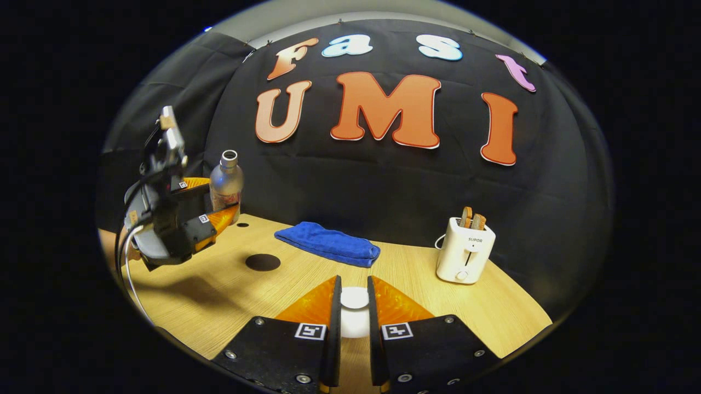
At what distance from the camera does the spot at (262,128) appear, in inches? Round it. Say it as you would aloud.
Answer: twenty-six inches
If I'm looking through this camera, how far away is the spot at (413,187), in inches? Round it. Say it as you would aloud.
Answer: twenty-two inches
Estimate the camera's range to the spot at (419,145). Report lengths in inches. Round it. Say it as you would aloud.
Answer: twenty inches
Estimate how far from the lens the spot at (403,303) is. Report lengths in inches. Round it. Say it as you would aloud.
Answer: four inches
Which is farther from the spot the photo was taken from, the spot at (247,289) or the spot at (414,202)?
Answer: the spot at (414,202)
